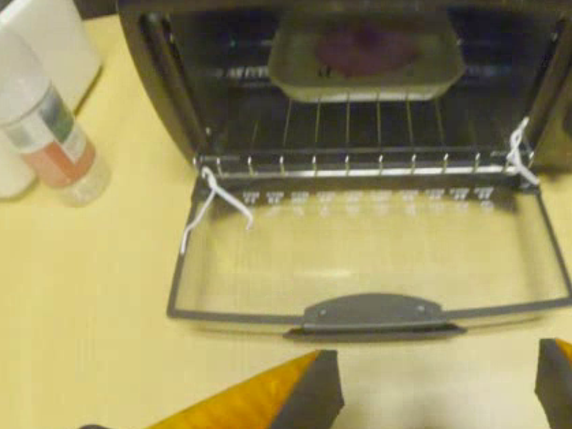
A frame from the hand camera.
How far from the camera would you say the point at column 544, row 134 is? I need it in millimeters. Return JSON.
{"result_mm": 242}
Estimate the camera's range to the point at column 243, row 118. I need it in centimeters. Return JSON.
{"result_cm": 33.4}
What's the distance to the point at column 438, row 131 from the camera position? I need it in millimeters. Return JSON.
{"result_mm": 301}
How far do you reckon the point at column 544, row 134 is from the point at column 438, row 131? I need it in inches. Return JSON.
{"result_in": 3.2}
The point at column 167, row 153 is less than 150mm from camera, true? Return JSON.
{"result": false}
